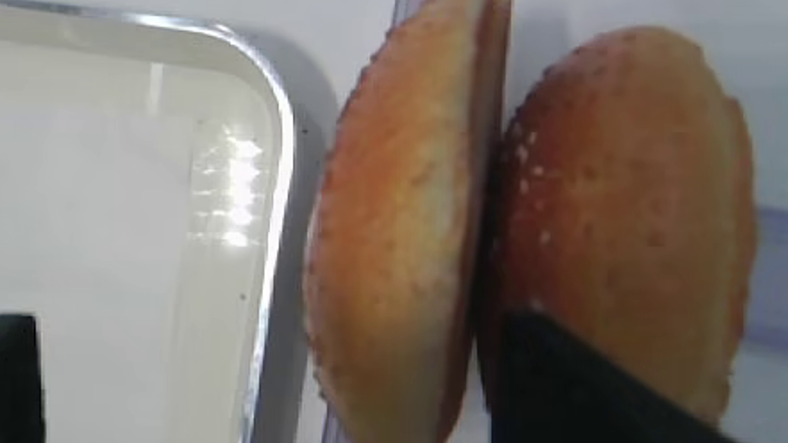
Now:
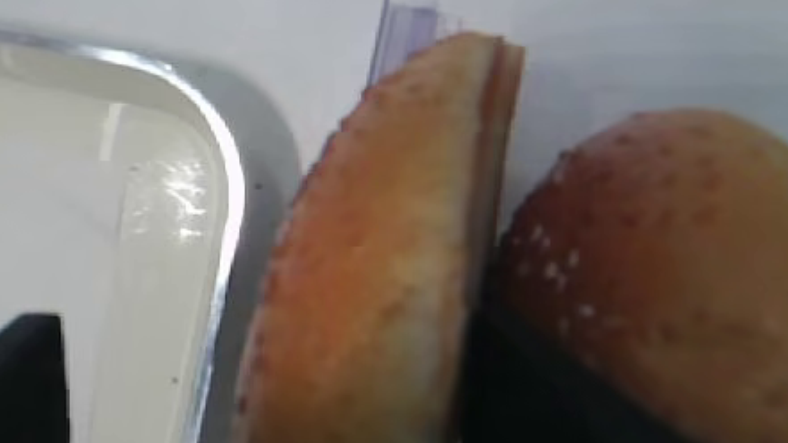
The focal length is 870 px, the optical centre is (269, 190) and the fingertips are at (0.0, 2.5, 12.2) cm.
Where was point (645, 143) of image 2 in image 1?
[591, 50]
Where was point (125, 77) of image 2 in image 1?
[190, 41]
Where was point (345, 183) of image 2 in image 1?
[378, 97]
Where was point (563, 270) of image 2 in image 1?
[526, 147]
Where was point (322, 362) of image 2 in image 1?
[370, 223]
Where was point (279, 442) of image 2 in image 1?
[342, 284]
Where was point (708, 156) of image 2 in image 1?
[628, 52]
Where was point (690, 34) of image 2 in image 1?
out of view
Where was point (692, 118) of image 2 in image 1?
[630, 31]
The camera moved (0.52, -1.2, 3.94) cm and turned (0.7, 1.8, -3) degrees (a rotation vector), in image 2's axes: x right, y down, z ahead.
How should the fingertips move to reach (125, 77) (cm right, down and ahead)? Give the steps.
In image 1: (190, 41)
Lens distortion: small
With the camera's turn undone = (190, 41) rotated by (-0.7, -1.8, 3) degrees = (170, 47)
Parallax in x = 170 − 125 = 45 px
Pixels from centre = 170 − 269 = -99 px
Depth = (focal length × move right − pixels from centre × move ahead) ÷ parallax = (870 × 0.52 − (-99) × 3.94) ÷ 45 = (452.4 − (-390.06)) ÷ 45 = 842.46 ÷ 45 = 18.7 cm
Right of the camera = (x − centre x) × depth ÷ focal length = (125 − 269) × 18.7 ÷ 870 = -3.1 cm
Down from the camera = (y − centre y) × depth ÷ focal length = (77 − 190) × 18.7 ÷ 870 = -2.4 cm
Offset = (right, down, depth) − fingertips = (-3.1, -2.4, 18.7) − (0.0, 2.5, 12.2) = (-3.1, -4.9, 6.5) cm
Between the fingers? no
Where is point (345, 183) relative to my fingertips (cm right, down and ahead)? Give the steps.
In image 1: (378, 97)
Lens distortion: small
With the camera's turn undone = (378, 97) rotated by (-0.7, -1.8, 3) degrees = (355, 113)
Parallax in y = 113 − 183 = -70 px
Pixels from centre = 113 − 190 = -77 px
Depth = (focal length × move down − pixels from centre × move ahead) ÷ parallax = (870 × (-1.2) − (-77) × 3.94) ÷ (-70) = (-1044 − (-303.38)) ÷ (-70) = -740.62 ÷ (-70) = 10.6 cm
Right of the camera = (x − centre x) × depth ÷ focal length = (345 − 269) × 10.6 ÷ 870 = 0.9 cm
Down from the camera = (y − centre y) × depth ÷ focal length = (183 − 190) × 10.6 ÷ 870 = -0.1 cm
Offset = (right, down, depth) − fingertips = (0.9, -0.1, 10.6) − (0.0, 2.5, 12.2) = (0.9, -2.6, -1.6) cm
Between the fingers? no
